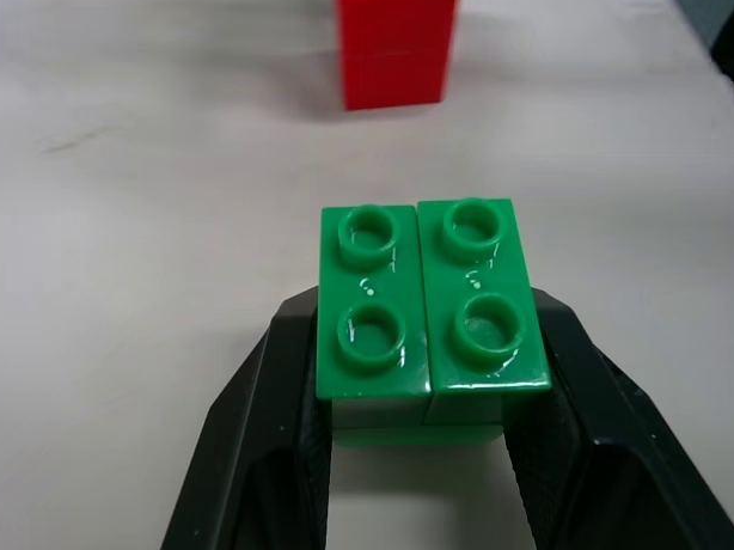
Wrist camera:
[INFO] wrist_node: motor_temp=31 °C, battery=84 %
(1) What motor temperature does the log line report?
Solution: The log line reports a motor temperature of 31 °C.
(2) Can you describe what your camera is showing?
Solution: Two black gripper fingers are holding a pair of green studded toy bricks side by side over a whitish surface, with a red block-like object farther back.
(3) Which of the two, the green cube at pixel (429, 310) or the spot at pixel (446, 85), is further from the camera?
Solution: The spot at pixel (446, 85).
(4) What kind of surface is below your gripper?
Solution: A plain, whitish flat surface
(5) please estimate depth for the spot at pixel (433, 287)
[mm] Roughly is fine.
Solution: Somewhere near 73 millimeters.
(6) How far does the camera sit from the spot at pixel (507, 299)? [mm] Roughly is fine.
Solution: About 69 millimeters from the camera.
